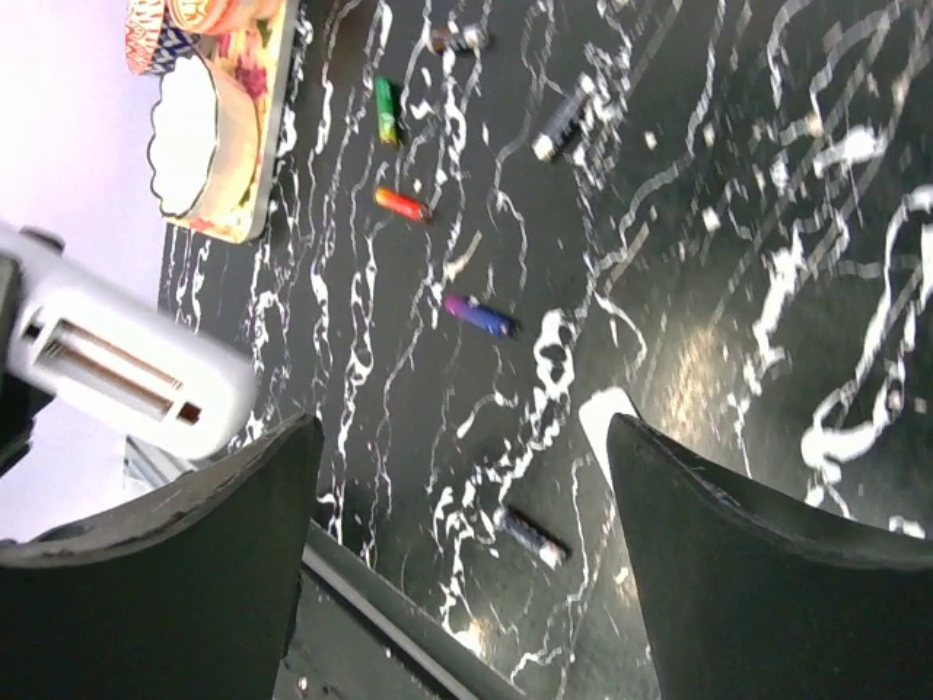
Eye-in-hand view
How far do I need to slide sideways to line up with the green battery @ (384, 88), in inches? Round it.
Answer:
2 left
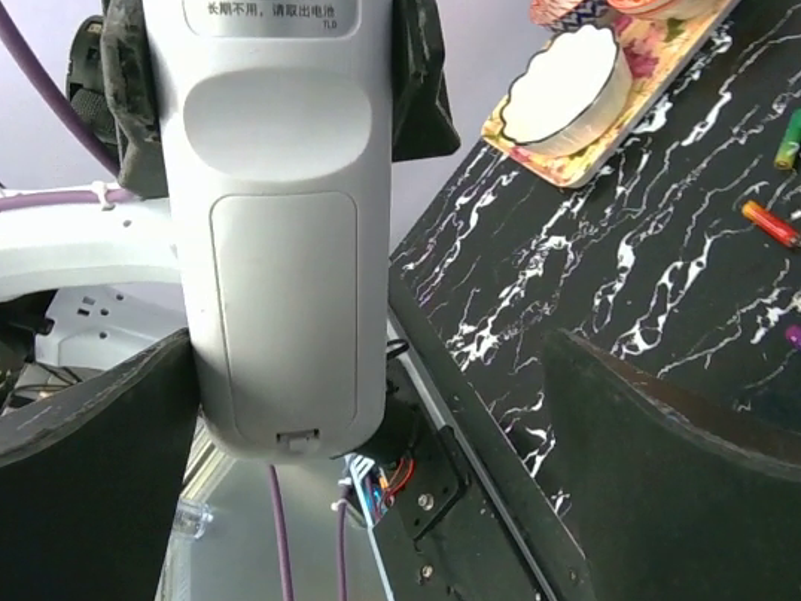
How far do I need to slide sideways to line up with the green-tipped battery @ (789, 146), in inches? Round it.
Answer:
11 right
